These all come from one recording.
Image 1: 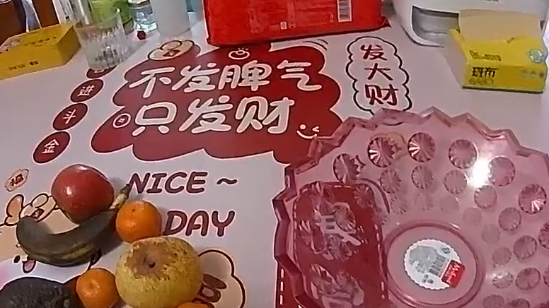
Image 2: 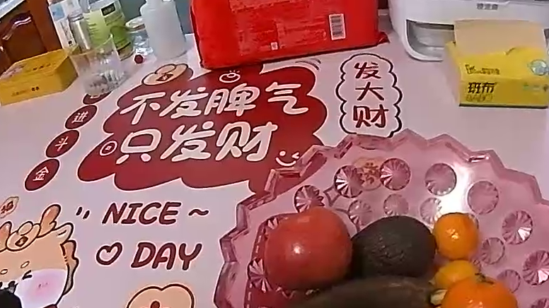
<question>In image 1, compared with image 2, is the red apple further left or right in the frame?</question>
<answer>left</answer>
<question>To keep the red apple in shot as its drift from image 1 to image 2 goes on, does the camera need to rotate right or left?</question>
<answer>right</answer>
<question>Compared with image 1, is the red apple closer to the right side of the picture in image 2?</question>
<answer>yes</answer>
